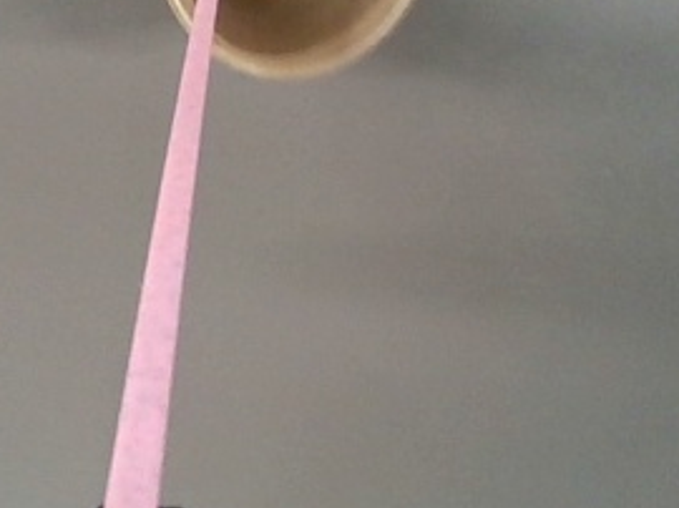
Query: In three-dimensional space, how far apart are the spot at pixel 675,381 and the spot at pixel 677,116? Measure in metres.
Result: Roughly 0.136 m in a straight line.
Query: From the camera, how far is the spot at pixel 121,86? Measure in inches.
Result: Roughly 16.6 in from the viewpoint.
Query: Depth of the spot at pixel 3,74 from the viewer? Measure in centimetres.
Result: Roughly 41.4 cm.
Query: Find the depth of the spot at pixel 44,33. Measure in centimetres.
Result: Around 40.8 cm.
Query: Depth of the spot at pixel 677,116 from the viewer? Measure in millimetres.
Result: 448 mm, roughly.
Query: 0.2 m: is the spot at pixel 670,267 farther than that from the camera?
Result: yes
